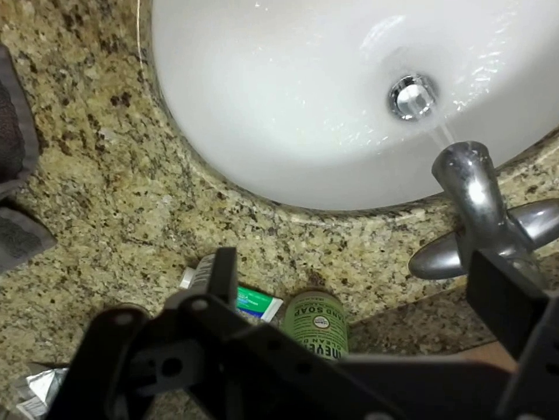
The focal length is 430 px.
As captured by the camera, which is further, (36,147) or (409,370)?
(36,147)

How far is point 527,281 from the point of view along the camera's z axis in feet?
0.43

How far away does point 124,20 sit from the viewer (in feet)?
1.13

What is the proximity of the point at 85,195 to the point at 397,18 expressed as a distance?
334 mm

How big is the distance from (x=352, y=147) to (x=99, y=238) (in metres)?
0.28

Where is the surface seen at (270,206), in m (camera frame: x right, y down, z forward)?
(-0.009, -0.004, 0.423)

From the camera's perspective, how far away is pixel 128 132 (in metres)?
0.39

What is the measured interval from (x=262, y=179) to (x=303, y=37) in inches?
5.48

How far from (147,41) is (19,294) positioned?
347 mm

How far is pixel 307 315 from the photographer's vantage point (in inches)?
16.88

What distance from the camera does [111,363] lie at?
91 millimetres

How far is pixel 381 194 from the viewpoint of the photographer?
425 millimetres

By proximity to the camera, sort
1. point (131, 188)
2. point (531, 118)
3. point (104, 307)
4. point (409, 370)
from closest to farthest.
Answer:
point (409, 370) < point (531, 118) < point (131, 188) < point (104, 307)

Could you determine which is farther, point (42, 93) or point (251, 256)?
point (251, 256)

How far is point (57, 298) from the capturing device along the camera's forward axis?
0.51 meters

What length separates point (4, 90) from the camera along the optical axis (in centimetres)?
37.5

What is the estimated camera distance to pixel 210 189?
1.365 feet

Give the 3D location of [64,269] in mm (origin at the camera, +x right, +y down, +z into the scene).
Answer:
(-243, 68, 481)

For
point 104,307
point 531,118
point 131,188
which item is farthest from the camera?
point 104,307

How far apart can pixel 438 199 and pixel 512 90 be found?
112 mm

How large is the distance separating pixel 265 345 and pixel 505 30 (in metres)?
0.36

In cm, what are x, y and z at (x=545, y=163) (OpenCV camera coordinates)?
(23.1, -4.0, 37.3)

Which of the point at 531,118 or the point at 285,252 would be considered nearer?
the point at 531,118
